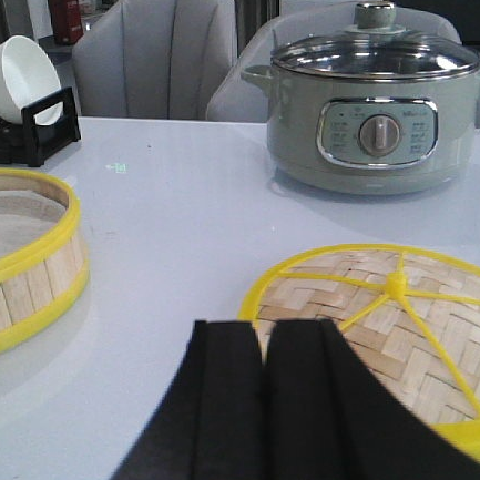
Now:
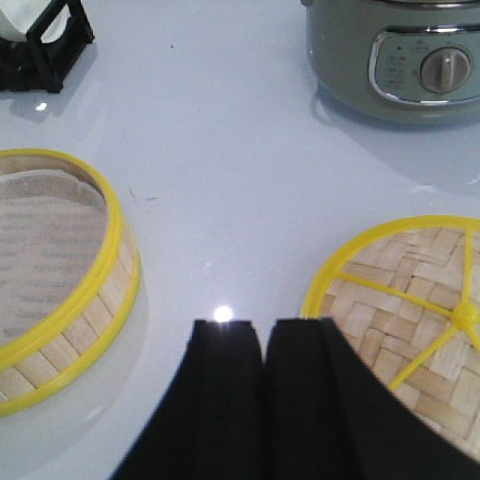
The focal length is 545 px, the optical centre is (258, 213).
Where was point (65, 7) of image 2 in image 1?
[61, 103]
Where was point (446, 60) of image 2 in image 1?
[379, 125]
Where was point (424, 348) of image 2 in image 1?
[357, 311]
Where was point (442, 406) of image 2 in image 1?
[375, 353]
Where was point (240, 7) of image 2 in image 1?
[212, 129]
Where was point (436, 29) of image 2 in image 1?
[372, 99]
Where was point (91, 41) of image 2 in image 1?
[76, 140]
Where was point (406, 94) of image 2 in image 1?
[348, 157]
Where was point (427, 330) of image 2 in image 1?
[361, 300]
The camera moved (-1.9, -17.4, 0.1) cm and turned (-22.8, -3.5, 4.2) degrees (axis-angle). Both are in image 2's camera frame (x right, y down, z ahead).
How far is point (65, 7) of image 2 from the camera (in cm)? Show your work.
Match in image 1: (61, 103)
Lens distortion: small
With the camera's turn undone = (61, 103) rotated by (22.8, 3.5, -4.2) degrees = (50, -134)
Parallax in y = -134 - 7 = -141 px
Pixels from centre = -134 - 213 = -347 px
Depth = (focal length * move down - pixels from centre * move ahead) / parallax = (545 * (-17.4) - (-347) * 0.1) / (-141) = (-9483 - (-34.7)) / (-141) = -9448.3 / (-141) = 67.0 cm
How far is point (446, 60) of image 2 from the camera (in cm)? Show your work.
Match in image 1: (379, 125)
Lens distortion: small
With the camera's turn undone = (379, 125) rotated by (22.8, 3.5, -4.2) degrees = (422, -144)
Parallax in y = -144 - 60 = -204 px
Pixels from centre = -144 - 213 = -357 px
Depth = (focal length * move down - pixels from centre * move ahead) / parallax = (545 * (-17.4) - (-357) * 0.1) / (-204) = (-9483 - (-35.7)) / (-204) = -9447.3 / (-204) = 46.3 cm
